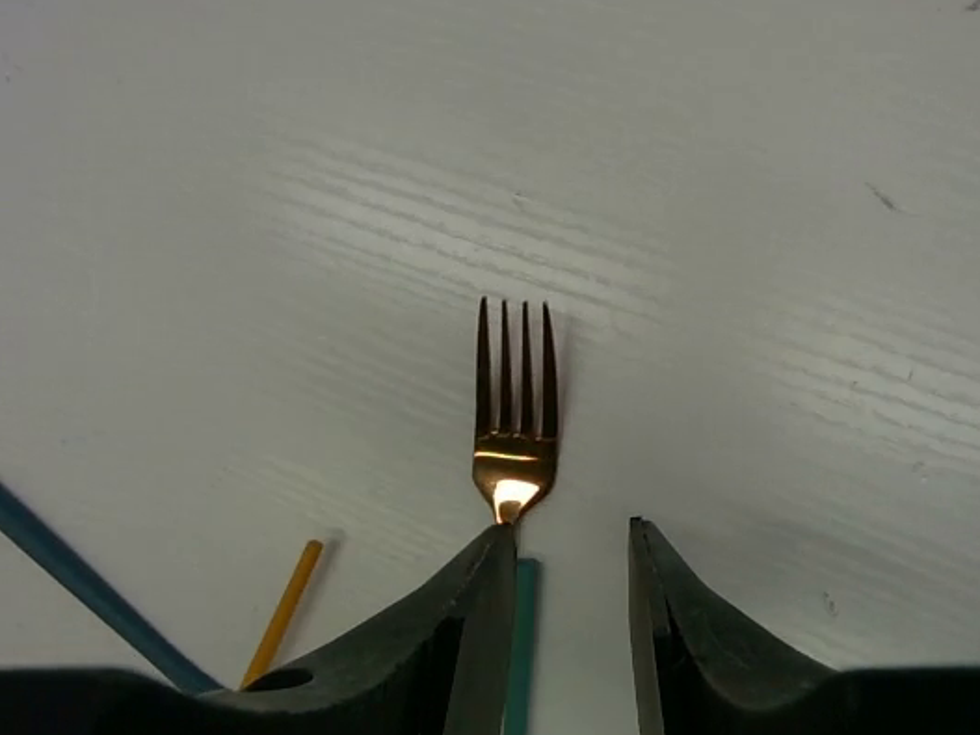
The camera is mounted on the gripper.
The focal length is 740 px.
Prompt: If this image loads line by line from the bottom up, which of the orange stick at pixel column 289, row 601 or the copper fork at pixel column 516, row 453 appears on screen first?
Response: the orange stick

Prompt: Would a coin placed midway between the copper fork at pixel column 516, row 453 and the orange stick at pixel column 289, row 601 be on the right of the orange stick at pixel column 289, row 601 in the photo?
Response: yes

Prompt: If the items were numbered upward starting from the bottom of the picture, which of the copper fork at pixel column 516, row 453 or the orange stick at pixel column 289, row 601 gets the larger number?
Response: the copper fork

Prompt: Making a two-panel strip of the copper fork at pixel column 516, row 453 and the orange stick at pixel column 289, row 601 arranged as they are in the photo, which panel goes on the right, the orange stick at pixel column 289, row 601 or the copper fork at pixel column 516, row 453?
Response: the copper fork

